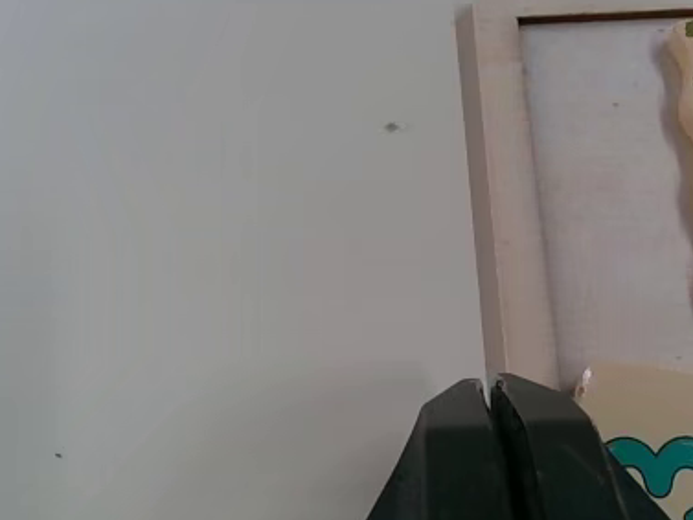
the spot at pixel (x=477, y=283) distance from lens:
12.4 cm
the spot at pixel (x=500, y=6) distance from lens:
14.8 cm
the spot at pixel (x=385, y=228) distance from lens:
13.1 cm
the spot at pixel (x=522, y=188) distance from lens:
13.0 cm
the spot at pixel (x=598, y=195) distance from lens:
12.8 cm
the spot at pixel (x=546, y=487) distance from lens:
6.8 cm
